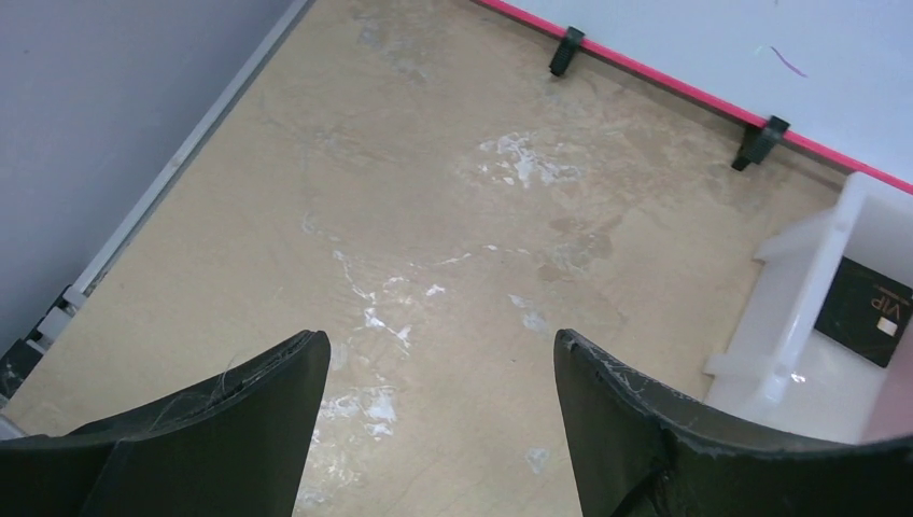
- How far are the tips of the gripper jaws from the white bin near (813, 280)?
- Close to 221mm.
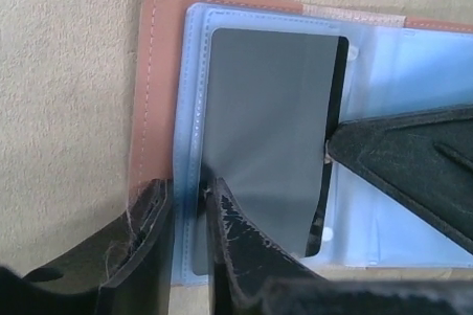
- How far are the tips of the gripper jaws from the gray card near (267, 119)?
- Close to 36mm.
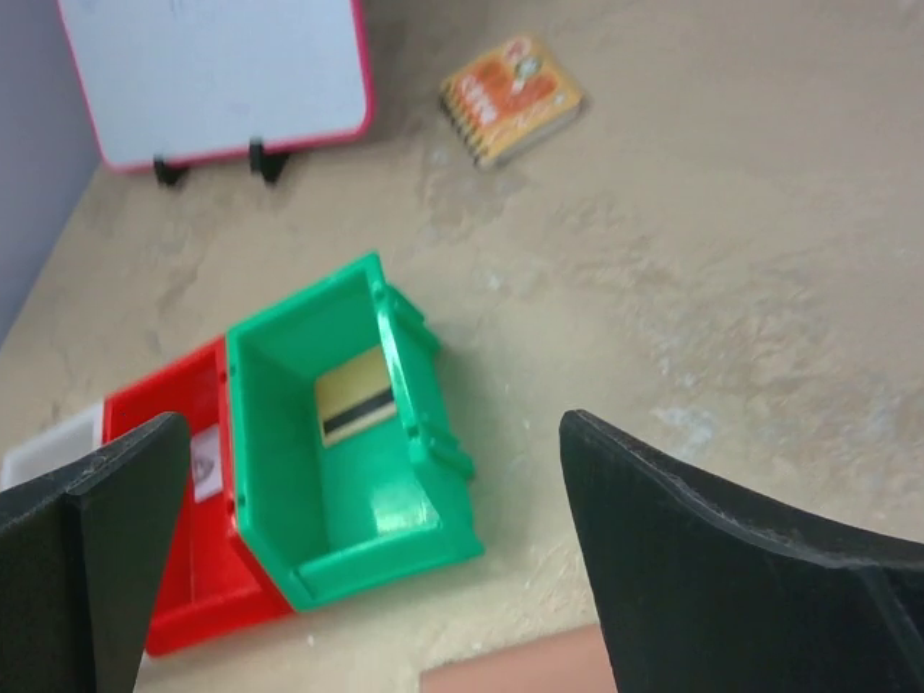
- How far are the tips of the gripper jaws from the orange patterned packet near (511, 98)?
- Close to 379mm.
